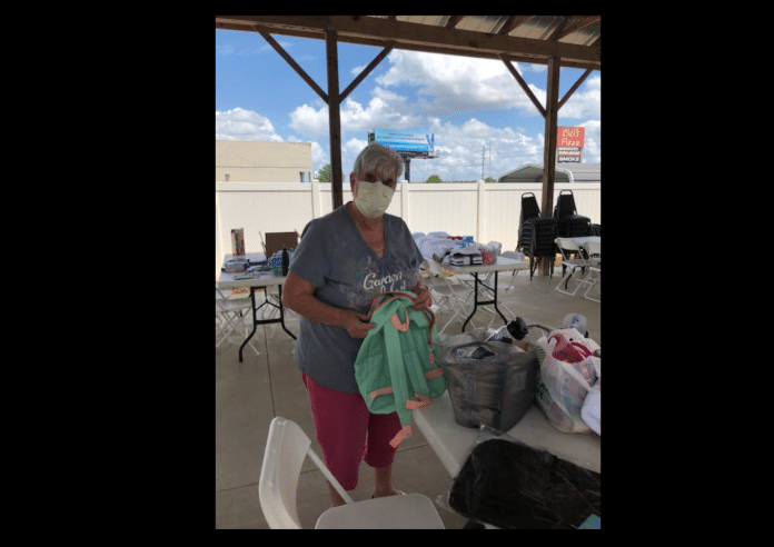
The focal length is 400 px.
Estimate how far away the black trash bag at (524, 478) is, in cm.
94.1
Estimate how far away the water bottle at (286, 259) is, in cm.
419.5
